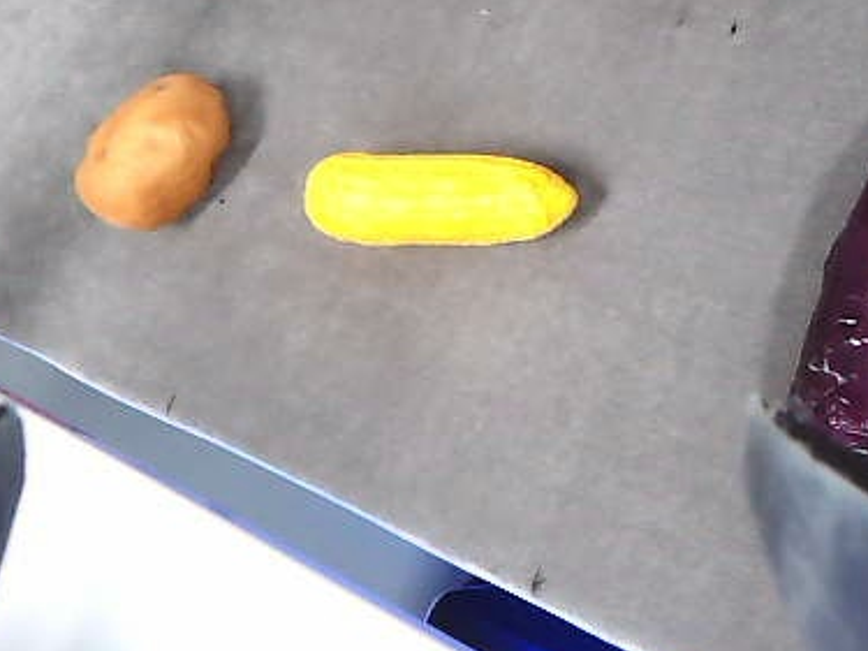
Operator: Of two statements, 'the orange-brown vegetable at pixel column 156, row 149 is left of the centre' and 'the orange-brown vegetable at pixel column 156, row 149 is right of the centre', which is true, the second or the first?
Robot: the first
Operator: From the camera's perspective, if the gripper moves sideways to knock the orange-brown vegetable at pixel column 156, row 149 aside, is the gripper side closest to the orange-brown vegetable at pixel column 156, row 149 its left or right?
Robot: left
